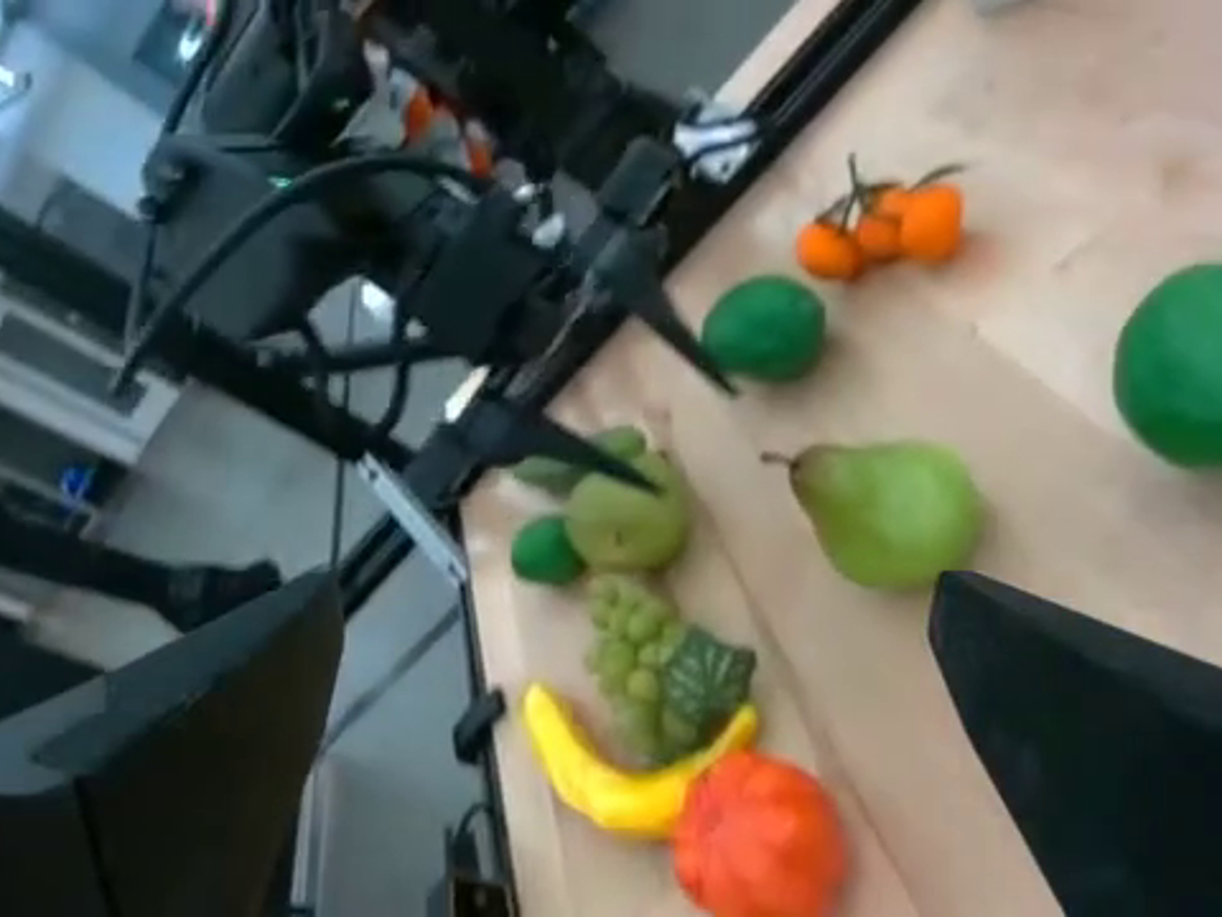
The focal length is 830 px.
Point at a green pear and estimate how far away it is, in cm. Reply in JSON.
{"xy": [622, 523], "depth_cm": 52.0}
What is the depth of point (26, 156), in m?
4.762
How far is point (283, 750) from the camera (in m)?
0.089
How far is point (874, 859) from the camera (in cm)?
35.6
